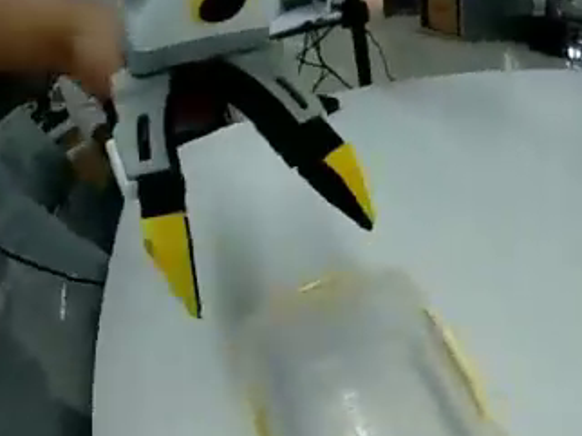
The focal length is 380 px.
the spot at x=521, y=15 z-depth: 4016 millimetres
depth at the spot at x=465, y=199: 381 millimetres
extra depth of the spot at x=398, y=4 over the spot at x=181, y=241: 5046 millimetres
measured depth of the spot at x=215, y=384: 278 millimetres
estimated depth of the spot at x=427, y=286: 298 millimetres
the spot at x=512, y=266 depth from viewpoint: 292 millimetres
